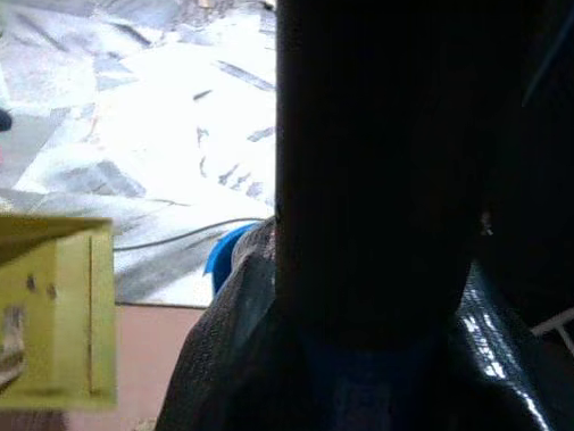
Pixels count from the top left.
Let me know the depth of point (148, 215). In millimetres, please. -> 1162 millimetres
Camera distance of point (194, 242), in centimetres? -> 112.6 centimetres
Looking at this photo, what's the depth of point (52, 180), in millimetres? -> 1187 millimetres
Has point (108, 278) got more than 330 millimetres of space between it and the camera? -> yes
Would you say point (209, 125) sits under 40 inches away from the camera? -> no
